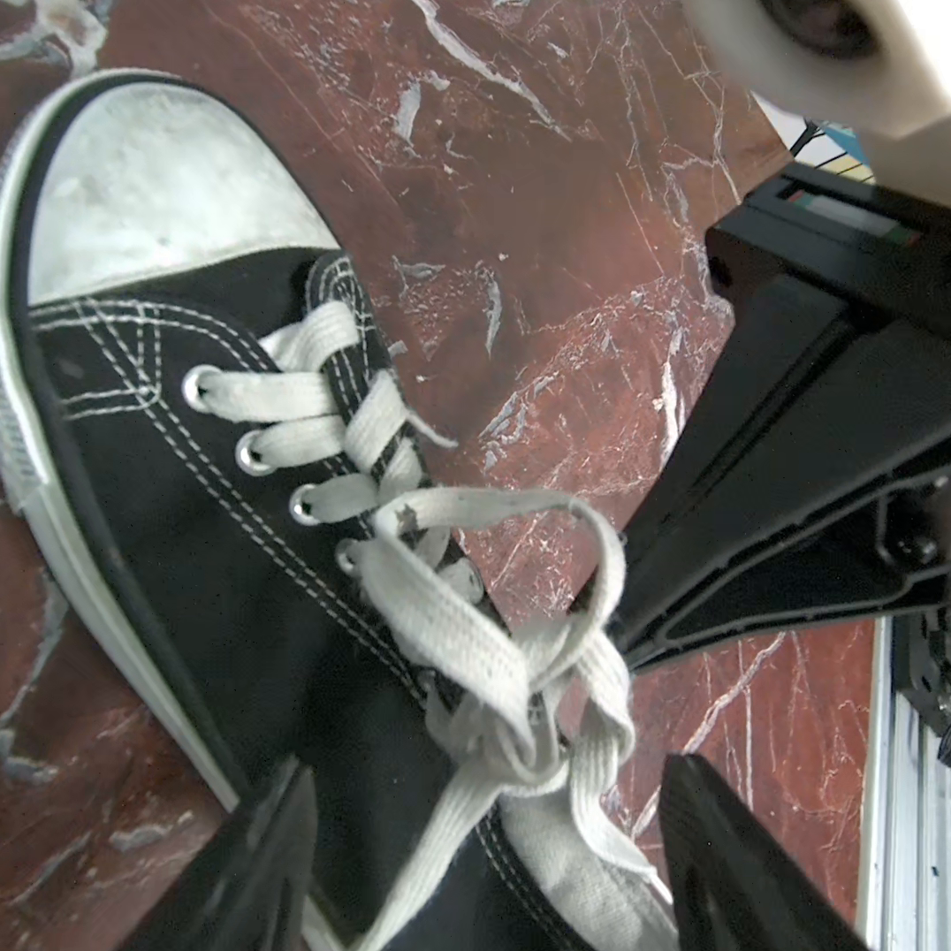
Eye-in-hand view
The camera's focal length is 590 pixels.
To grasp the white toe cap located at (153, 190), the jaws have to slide left.
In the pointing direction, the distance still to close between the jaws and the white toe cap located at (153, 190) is 7.7 cm.
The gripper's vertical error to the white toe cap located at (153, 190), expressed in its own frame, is 7.6 cm up.
